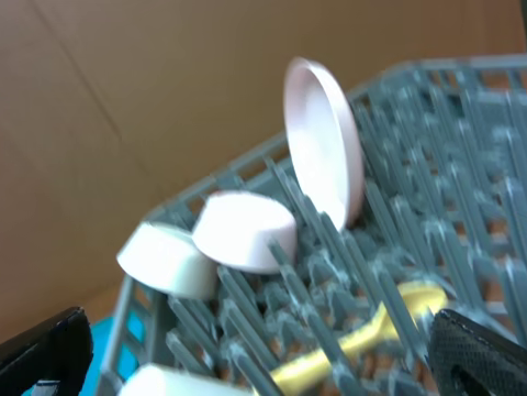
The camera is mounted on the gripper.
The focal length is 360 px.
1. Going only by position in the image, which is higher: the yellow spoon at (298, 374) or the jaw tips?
The jaw tips are higher in the image.
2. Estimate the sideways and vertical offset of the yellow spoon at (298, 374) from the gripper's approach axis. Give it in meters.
It's 0.027m right and 0.150m down.
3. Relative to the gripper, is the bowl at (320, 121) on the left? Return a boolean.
False
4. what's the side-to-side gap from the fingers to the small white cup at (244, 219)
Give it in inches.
It's 0.7in left.
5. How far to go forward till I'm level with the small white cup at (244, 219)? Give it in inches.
The small white cup at (244, 219): 9.9in.
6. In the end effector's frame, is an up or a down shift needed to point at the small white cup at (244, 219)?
It's down.
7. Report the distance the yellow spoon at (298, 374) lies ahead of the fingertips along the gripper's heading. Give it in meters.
0.107m in the pointing direction.
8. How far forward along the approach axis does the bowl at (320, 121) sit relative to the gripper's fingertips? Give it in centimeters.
Approximately 34.4cm.
